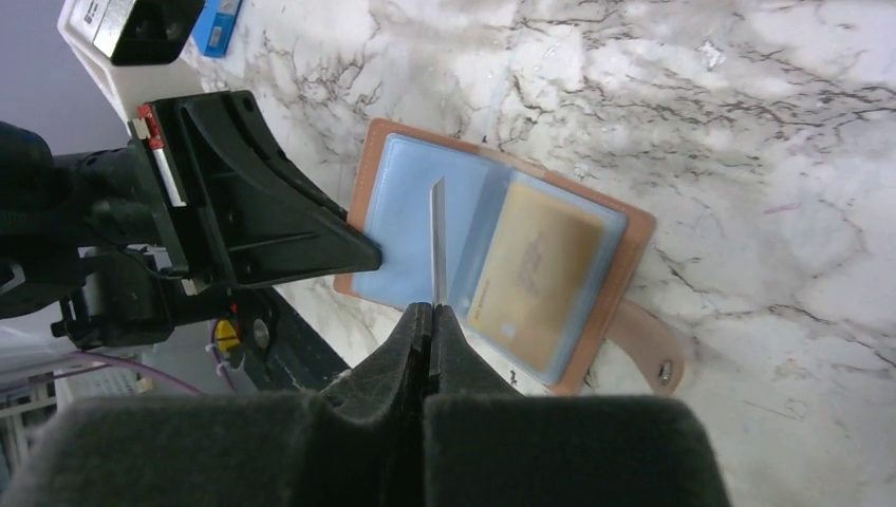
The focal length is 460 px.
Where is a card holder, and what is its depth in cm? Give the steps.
Pixel: (524, 219)
Edge pixels: (354, 195), (668, 331)
Span in pixels = √((668 - 354)² + (331 - 195)²) = 342 px
Actual span ≈ 16.6 cm
Depth = focal length · actual span / span in pixels = 460 · 16.6 / 342 = 22.3 cm
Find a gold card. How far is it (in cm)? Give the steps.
Pixel: (545, 240)
Edge pixels: (486, 260), (576, 295)
Span in pixels = √((576 - 486)² + (295 - 260)²) = 97 px
Actual span ≈ 5.1 cm
Depth = focal length · actual span / span in pixels = 460 · 5.1 / 97 = 24.2 cm
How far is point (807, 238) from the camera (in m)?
0.165
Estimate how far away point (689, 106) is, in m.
0.186
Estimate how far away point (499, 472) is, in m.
0.030
